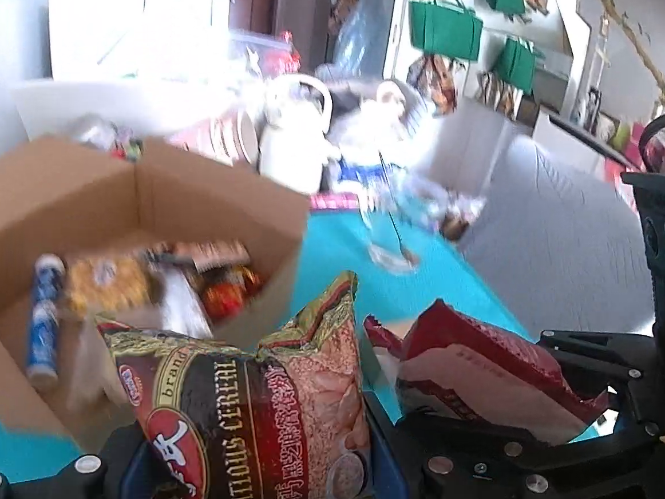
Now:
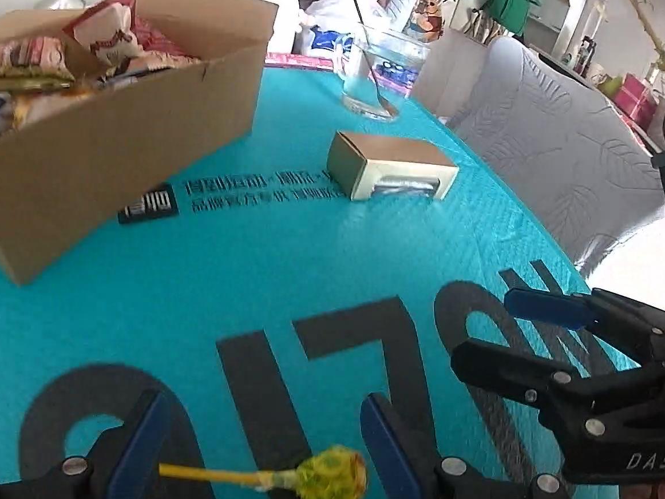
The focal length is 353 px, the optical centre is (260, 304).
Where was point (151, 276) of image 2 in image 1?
hidden
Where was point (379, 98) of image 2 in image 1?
[401, 248]
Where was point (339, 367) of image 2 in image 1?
out of view
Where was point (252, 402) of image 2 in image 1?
out of view
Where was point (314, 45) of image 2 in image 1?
[340, 178]
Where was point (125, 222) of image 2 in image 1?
hidden
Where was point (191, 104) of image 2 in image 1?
[240, 330]
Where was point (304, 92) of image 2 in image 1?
[334, 248]
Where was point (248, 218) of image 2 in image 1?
hidden
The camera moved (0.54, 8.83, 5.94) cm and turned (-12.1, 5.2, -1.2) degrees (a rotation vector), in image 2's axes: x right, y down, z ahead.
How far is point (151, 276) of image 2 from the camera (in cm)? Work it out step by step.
Match in image 1: hidden, so can't triangulate
Depth by eye ≈ 18.0 cm
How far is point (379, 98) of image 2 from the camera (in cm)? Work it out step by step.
Match in image 1: (401, 248)
Lens distortion: too large to triangulate
Depth by eye ≈ 32.9 cm
